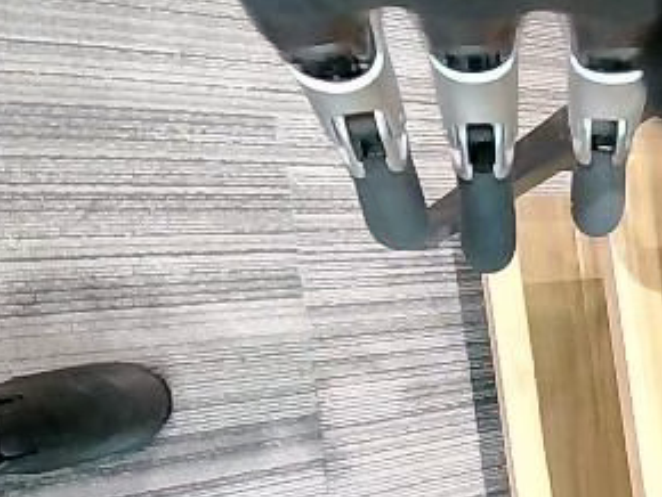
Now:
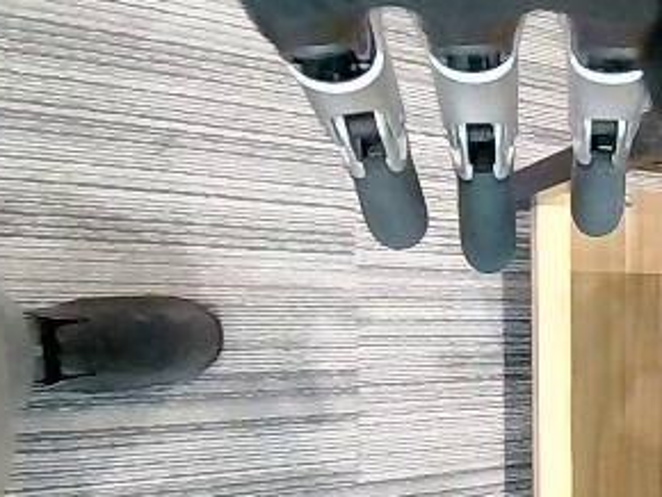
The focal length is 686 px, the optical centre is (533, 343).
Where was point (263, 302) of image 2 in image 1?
[211, 356]
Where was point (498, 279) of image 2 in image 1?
[456, 304]
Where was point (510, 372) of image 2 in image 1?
[479, 397]
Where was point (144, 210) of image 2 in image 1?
[76, 279]
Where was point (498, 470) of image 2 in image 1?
out of view
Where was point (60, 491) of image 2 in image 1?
out of view
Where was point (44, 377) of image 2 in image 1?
out of view
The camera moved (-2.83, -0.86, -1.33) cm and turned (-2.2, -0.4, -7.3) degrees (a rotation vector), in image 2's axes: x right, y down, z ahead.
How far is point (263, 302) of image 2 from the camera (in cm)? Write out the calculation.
In image 1: (211, 356)
Lens distortion: small
With the camera's turn undone = (211, 356) rotated by (2.2, 0.4, 7.3) degrees = (219, 289)
Disparity in x = 219 − 263 = -44 px
Pixels from centre = 219 − 533 = -314 px
Depth = (focal length × move right − pixels from centre × move ahead) / disparity = (686 × (-2.83) − (-314) × (-1.33)) / (-44) = (-1941.38 − 417.62) / (-44) = -2359 / (-44) = 53.6 cm
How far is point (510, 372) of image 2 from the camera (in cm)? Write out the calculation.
In image 1: (479, 397)
Lens distortion: small
With the camera's turn undone = (479, 397) rotated by (2.2, 0.4, 7.3) degrees = (479, 364)
Disparity in x = 479 − 510 = -31 px
Pixels from centre = 479 − 533 = -54 px
Depth = (focal length × move right − pixels from centre × move ahead) / disparity = (686 × (-2.83) − (-54) × (-1.33)) / (-31) = (-1941.38 − 71.82) / (-31) = -2013.2 / (-31) = 64.9 cm
